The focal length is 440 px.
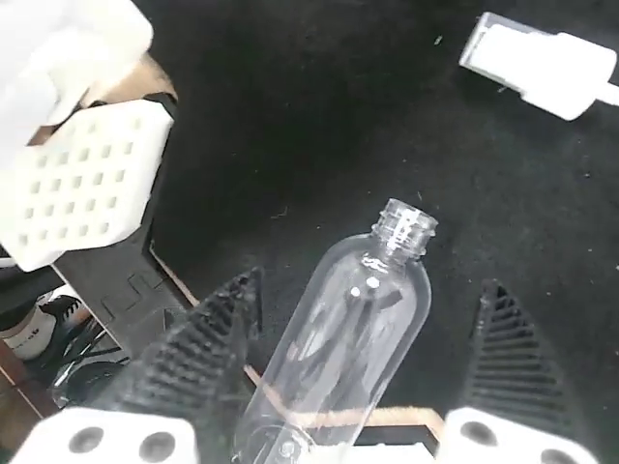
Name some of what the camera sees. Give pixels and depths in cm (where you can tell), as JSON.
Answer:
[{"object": "uncapped clear plastic bottle", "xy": [353, 330]}, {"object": "black desk", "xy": [291, 116], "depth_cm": 16.5}]

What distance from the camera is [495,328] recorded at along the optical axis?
100 millimetres

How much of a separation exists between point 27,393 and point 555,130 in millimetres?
341

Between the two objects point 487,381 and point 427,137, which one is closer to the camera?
point 487,381

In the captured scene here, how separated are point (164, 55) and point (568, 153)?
0.151 metres

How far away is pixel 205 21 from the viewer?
0.163 m

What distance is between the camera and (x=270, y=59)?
16.3 cm

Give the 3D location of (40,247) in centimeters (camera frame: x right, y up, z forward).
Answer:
(-10.7, -0.8, 17.9)

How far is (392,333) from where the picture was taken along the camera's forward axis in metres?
0.145

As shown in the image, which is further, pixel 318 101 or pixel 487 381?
pixel 318 101

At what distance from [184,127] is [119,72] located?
0.101 feet

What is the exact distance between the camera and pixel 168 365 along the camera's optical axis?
0.302 ft

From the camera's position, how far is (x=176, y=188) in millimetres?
177

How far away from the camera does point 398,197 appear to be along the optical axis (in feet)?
0.540

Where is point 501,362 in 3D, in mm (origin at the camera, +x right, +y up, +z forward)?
(41, -28, 91)

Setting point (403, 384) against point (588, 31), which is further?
point (403, 384)

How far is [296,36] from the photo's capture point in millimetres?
160
